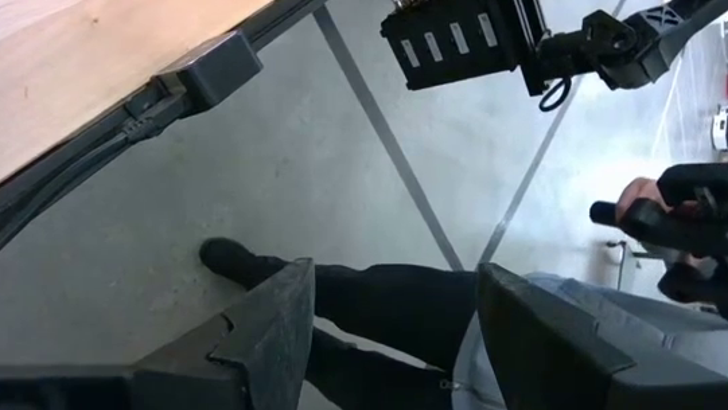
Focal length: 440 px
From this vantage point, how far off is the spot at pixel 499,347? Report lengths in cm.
I'd estimate 9.4 cm.

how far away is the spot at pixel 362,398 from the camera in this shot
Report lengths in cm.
About 78.7 cm from the camera.

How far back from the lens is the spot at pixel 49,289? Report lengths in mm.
939 mm from the camera.

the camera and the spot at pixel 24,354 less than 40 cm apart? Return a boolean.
false

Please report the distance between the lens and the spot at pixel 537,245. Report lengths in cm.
It's about 273.7 cm away.

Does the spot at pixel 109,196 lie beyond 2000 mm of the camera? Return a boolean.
false

